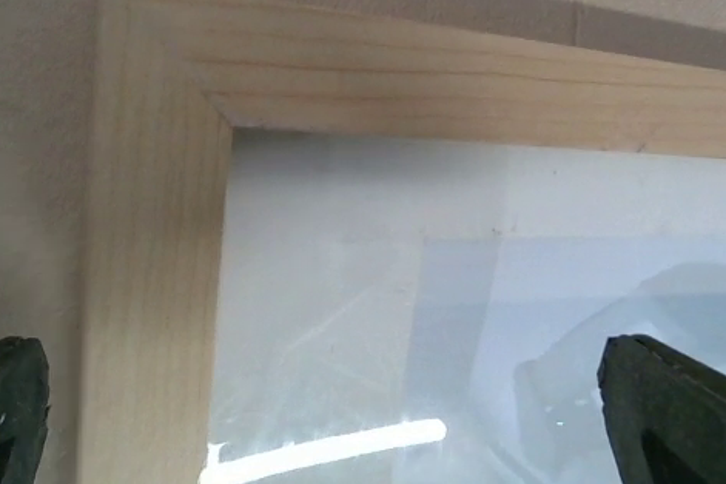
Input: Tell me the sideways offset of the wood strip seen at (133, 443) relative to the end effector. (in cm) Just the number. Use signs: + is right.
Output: -3.2
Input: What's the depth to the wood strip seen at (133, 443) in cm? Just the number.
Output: 10.2
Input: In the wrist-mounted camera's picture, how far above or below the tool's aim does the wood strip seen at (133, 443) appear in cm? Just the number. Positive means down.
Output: 1.6
